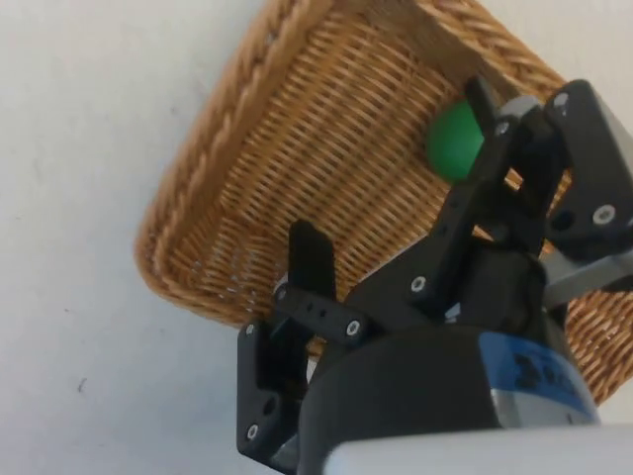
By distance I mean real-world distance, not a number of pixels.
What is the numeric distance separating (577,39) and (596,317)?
0.562 ft

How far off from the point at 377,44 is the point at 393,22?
0.017 meters

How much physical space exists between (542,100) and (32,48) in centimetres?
23.5

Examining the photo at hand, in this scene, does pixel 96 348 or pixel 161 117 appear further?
pixel 96 348

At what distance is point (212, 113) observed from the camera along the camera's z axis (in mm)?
246

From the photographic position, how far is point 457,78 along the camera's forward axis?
0.961ft

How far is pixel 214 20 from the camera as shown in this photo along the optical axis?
0.936 ft

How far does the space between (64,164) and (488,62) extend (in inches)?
8.70

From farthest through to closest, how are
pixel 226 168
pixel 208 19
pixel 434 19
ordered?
pixel 226 168, pixel 208 19, pixel 434 19

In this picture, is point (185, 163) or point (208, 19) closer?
point (185, 163)

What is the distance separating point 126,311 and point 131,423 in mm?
113

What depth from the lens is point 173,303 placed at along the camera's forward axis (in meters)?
0.301

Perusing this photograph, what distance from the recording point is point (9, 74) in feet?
0.964

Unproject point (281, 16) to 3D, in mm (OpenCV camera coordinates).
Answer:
(-14, -86, 225)

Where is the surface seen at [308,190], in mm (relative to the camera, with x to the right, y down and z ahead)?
(-6, -32, 330)

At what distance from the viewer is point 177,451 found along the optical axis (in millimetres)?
477

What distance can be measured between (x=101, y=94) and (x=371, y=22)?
5.42 inches

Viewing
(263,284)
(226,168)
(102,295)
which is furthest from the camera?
(102,295)

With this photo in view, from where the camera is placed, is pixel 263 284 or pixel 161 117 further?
pixel 263 284

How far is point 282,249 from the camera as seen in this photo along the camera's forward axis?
351mm

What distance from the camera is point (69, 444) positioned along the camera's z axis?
1.520 feet

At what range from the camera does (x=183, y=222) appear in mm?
282

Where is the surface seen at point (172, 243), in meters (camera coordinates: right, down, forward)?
(-0.070, -0.002, 0.289)
